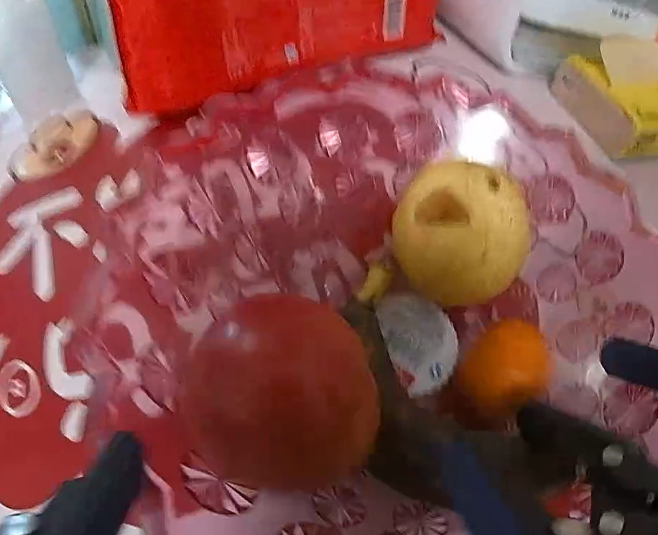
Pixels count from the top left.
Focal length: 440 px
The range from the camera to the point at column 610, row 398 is 17.1 cm.
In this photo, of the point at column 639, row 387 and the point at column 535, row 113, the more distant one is the point at column 535, row 113.
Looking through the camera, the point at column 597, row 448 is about 10.9 cm away.
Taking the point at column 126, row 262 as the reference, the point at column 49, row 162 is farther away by 11.5 cm.
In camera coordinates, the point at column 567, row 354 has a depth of 20.3 cm.
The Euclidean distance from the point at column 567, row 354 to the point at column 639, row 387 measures 4.6 cm.
